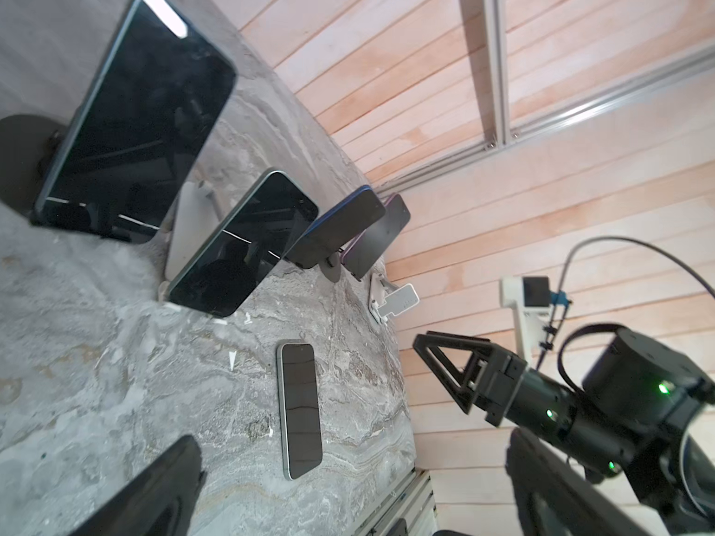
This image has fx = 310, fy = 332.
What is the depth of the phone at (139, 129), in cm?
19.1
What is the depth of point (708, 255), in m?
0.631
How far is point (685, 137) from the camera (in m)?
0.679
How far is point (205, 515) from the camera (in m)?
0.268
